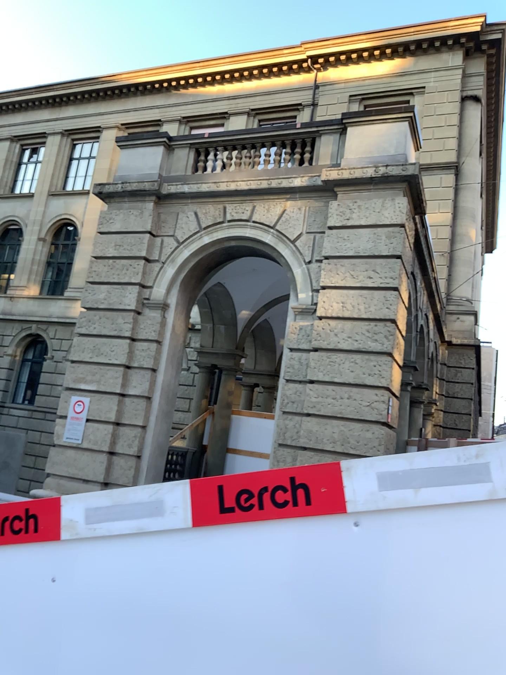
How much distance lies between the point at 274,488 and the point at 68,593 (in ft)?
2.69

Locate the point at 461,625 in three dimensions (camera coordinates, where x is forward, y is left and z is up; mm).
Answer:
(1479, -550, -775)

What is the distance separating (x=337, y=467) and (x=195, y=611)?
2.08 feet

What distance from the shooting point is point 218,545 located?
5.76 ft

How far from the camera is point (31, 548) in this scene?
6.51ft

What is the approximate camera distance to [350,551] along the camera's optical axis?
162 centimetres

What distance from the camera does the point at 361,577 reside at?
1595 mm

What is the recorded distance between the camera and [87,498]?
1938 millimetres

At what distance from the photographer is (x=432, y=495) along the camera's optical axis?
5.17ft

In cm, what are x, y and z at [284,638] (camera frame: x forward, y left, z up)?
(162, -9, -89)

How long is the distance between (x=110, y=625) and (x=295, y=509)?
2.39 feet

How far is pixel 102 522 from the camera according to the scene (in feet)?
6.21

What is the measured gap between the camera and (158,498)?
184cm

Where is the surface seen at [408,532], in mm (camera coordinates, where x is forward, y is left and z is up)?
(1580, -440, -569)

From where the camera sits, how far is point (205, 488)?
181 centimetres
